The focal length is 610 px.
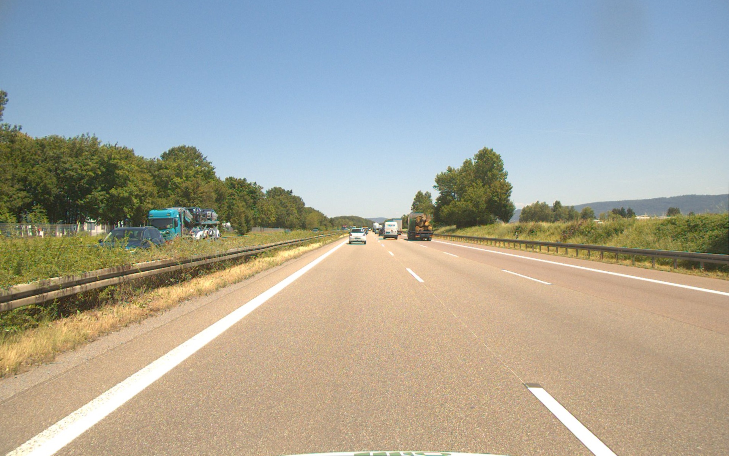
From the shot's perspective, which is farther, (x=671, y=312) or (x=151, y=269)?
(x=151, y=269)

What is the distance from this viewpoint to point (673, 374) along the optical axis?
6.60m

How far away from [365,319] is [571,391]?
4811 mm

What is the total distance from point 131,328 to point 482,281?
36.8 ft

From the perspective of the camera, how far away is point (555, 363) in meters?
7.18

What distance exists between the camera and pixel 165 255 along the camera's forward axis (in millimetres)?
14929

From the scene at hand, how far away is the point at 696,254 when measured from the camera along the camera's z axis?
77.4 feet

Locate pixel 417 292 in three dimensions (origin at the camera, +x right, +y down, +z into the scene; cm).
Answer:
(113, 156, 1488)

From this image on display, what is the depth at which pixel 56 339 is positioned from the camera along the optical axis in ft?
25.8

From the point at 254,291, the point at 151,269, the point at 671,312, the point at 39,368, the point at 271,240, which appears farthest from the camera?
the point at 271,240

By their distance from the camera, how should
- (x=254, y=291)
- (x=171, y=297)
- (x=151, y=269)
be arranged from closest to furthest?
(x=171, y=297)
(x=151, y=269)
(x=254, y=291)

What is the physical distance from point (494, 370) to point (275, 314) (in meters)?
5.13

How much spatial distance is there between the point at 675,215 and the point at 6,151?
5298 cm

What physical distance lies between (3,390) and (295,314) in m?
5.47

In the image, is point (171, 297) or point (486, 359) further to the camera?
point (171, 297)

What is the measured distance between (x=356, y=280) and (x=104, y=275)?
27.3 ft

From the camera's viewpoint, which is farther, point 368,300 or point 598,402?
point 368,300

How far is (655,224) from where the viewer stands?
36340mm

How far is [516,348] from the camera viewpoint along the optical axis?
789 cm

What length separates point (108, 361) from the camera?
277 inches

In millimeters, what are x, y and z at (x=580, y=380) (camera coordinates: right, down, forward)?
(2137, 1518, 6237)

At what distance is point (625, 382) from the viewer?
20.3ft

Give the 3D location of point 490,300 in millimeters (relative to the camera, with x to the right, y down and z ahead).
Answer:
(2607, 1573, 13324)
